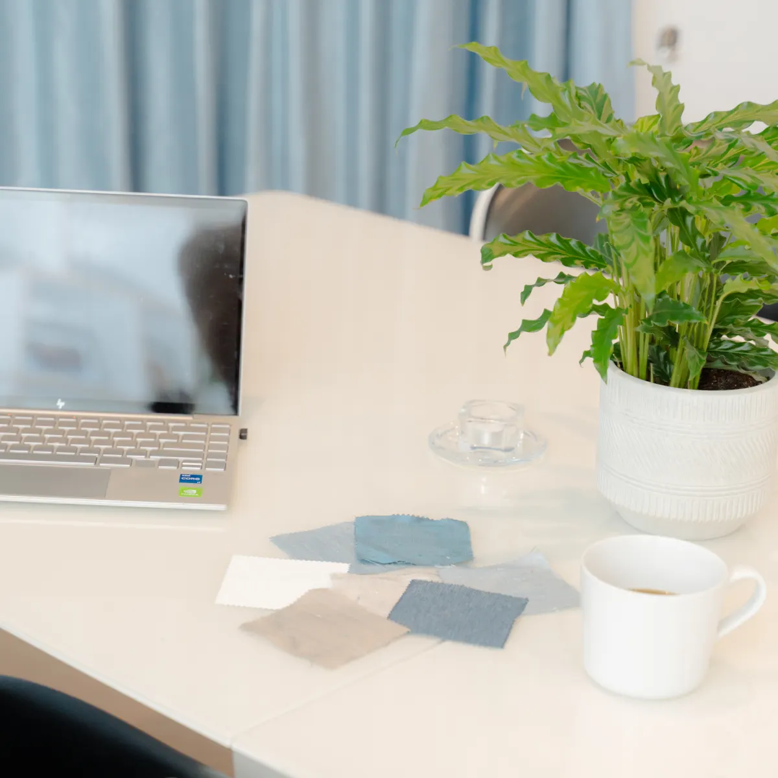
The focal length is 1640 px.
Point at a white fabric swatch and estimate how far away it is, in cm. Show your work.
Location: (273, 580)
Endpoints: (219, 590), (347, 571)
Apparent span = √((347 - 219)² + (590 - 571)²) = 129 px
Physical span ≈ 8.5 cm
Depth = focal length · physical span / apparent span = 1640 · 8.5 / 129 = 108.1 cm
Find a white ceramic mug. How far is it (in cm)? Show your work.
Location: (655, 621)
Endpoints: (587, 669), (722, 560)
Apparent span = √((722 - 587)² + (669 - 560)²) = 174 px
Physical span ≈ 10.2 cm
Depth = focal length · physical span / apparent span = 1640 · 10.2 / 174 = 96.1 cm
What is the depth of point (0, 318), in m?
1.268
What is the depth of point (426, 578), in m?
1.091
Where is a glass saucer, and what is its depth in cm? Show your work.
Location: (486, 456)
Endpoints: (430, 445), (542, 454)
Apparent span = √((542 - 430)² + (454 - 445)²) = 112 px
Physical span ≈ 8.7 cm
Depth = focal length · physical span / apparent span = 1640 · 8.7 / 112 = 127.4 cm
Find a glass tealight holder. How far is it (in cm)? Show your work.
Location: (487, 437)
Endpoints: (429, 436), (544, 440)
Apparent span = √((544 - 429)² + (440 - 436)²) = 115 px
Physical span ≈ 9.0 cm
Depth = focal length · physical span / apparent span = 1640 · 9.0 / 115 = 128.3 cm
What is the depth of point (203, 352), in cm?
127.2
